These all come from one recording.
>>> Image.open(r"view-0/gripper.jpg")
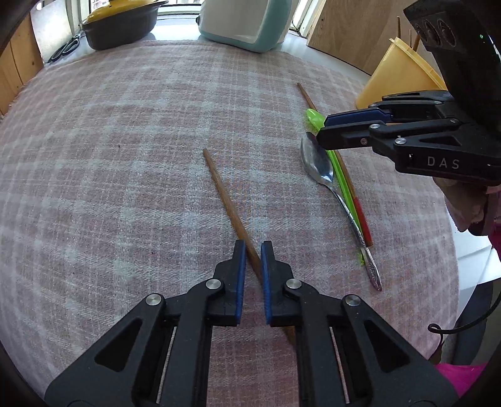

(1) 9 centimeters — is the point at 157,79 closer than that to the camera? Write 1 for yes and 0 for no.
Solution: 0
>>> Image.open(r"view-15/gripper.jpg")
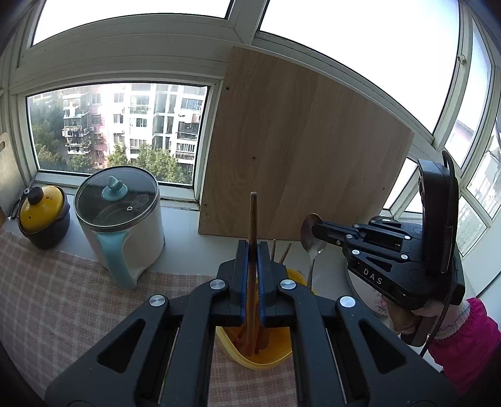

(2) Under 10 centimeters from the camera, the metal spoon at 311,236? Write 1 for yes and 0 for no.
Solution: 0
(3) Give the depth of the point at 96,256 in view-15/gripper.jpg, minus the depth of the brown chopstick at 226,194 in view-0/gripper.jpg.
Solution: 14.4 centimeters.
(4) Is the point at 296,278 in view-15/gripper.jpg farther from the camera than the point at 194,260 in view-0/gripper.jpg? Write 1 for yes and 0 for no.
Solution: 1
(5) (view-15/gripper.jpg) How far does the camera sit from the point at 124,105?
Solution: 35.8 centimeters.
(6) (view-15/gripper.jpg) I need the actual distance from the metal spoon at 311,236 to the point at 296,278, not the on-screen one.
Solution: 9.1 centimeters.
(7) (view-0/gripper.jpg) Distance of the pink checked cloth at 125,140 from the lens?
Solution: 14.0 centimeters.
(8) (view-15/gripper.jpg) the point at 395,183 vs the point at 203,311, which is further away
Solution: The point at 395,183.
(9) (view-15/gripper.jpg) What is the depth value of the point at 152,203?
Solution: 28.6 centimeters.
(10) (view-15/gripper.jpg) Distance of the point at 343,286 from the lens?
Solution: 42.8 centimeters.
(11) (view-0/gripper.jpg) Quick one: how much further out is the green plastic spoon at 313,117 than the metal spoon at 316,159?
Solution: 2.6 centimeters.
